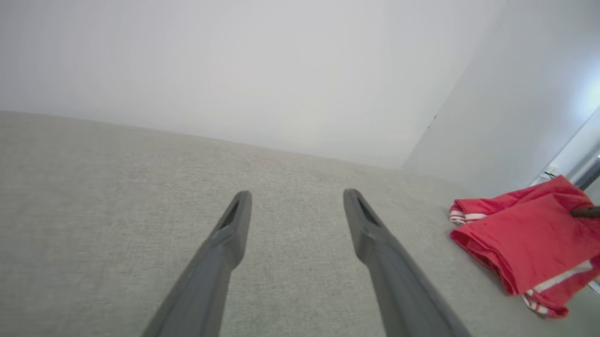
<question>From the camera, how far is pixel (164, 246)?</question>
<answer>approx. 18.6 cm</answer>
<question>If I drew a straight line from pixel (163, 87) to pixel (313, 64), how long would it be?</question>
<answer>approx. 31.7 cm</answer>
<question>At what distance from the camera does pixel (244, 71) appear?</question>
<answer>approx. 47.8 cm</answer>
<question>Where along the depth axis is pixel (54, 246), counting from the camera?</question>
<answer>approx. 15.8 cm</answer>
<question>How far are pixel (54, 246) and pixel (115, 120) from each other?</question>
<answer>approx. 39.4 cm</answer>
